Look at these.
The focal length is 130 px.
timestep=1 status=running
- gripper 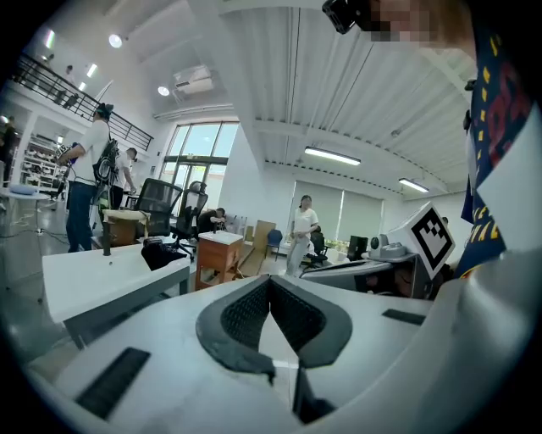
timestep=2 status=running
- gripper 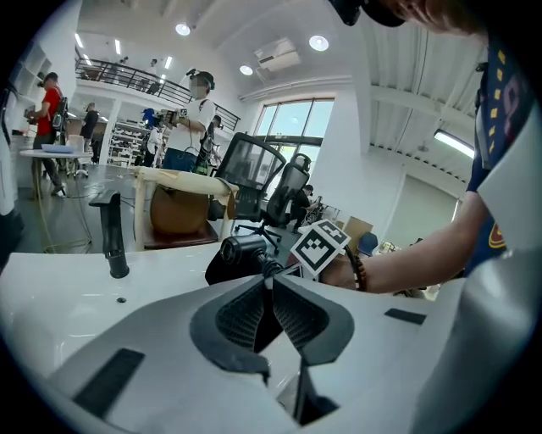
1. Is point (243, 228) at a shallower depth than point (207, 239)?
No.
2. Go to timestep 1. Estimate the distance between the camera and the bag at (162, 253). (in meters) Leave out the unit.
0.63
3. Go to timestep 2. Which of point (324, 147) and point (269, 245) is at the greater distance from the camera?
point (324, 147)
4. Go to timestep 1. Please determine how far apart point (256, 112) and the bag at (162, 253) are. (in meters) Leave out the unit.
2.51
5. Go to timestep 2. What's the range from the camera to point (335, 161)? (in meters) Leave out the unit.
3.20
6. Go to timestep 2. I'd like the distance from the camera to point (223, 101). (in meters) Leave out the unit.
4.44
